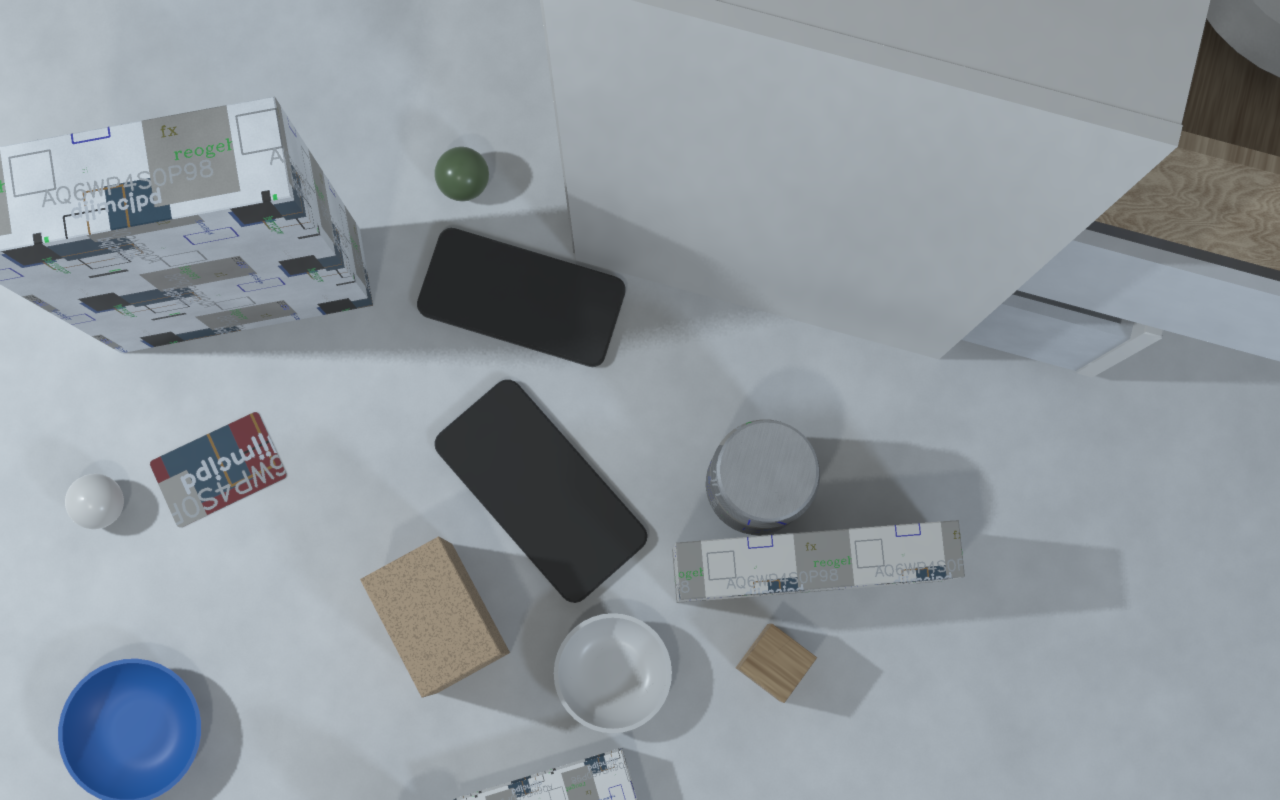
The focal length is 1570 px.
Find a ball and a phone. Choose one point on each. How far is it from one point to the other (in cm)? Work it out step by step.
Ball: at (461, 174), depth ~ 113.3 cm
Phone: at (521, 297), depth ~ 115.1 cm
Difference across the image ~ 9.7 cm
Depth difference = 115.1 - 113.3 = 1.8 cm
Straight-line distance = sqrt(difference across the image**2 + depth difference**2) = sqrt(9.7**2 + 1.8**2) = 9.9 cm
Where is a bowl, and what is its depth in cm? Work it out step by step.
Location: (612, 673)
Edge pixels: (571, 715), (654, 631)
Span in pixels = sqrt((654 - 571)**2 + (715 - 631)**2) = 118 px
Actual span ~ 8.2 cm
Distance from the camera = focal length * actual span / span in pixels = 1570 * 8.2 / 118 = 109.1 cm
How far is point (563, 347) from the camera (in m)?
1.146
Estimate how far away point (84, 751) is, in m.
1.095
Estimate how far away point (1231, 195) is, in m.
0.737
